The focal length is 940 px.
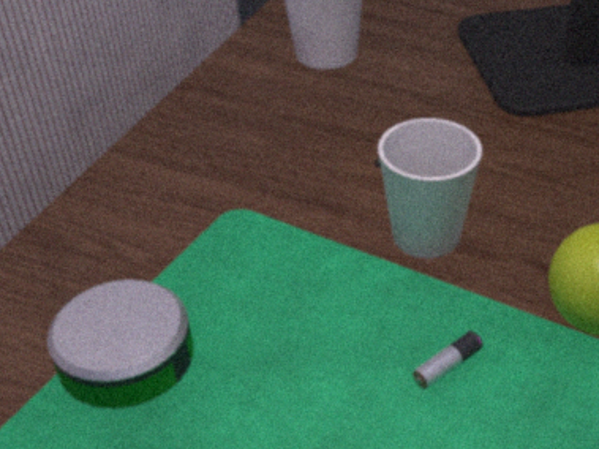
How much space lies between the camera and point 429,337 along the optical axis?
62.0cm

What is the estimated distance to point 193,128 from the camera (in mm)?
819

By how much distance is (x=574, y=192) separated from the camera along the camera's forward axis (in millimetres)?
727

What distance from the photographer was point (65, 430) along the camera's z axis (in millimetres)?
585
